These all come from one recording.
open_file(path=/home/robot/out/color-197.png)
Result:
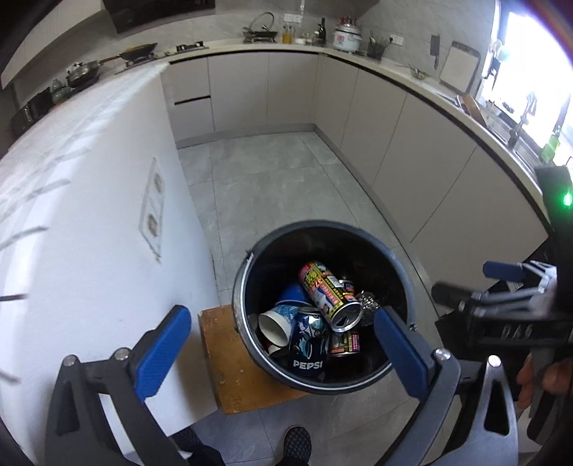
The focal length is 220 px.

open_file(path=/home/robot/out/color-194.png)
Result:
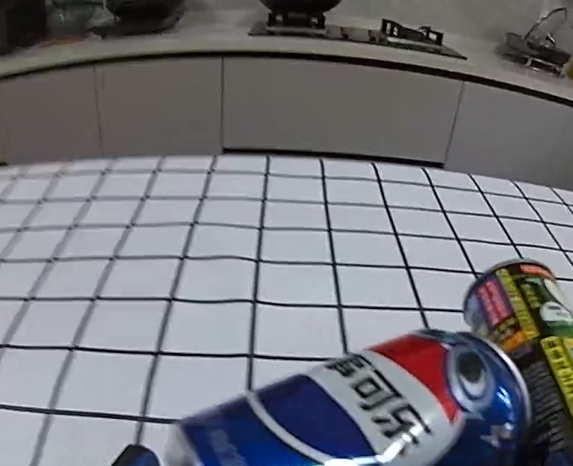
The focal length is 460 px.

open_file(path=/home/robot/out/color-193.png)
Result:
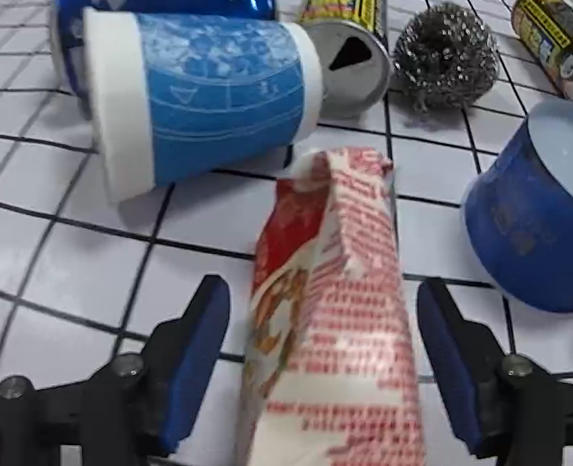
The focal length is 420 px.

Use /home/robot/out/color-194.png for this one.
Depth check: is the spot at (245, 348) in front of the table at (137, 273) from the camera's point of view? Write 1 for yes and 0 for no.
1
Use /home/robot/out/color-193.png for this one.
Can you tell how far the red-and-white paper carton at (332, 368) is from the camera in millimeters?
Roughly 76 millimeters from the viewpoint.
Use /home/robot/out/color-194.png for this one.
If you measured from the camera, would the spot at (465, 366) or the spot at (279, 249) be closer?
The spot at (465, 366) is the nearer one.
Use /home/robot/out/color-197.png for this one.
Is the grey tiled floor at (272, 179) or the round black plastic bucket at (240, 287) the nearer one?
The round black plastic bucket is in front.
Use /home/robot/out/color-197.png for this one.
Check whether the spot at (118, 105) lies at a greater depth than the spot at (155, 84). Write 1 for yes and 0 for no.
0
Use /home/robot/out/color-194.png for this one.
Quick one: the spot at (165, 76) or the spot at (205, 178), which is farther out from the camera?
The spot at (165, 76), it's more distant.
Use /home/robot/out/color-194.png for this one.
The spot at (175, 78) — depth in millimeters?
I'd estimate 1429 millimeters.
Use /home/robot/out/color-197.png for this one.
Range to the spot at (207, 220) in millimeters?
Roughly 1192 millimeters.
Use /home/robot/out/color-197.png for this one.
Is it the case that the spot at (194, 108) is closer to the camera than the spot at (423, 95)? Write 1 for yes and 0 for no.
0
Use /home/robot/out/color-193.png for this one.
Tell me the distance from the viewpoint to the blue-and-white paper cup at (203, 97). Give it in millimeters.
I'd say 127 millimeters.
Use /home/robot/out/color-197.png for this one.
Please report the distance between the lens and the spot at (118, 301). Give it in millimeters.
It's 151 millimeters away.
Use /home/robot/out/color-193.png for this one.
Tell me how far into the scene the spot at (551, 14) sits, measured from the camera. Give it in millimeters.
Close to 220 millimeters.
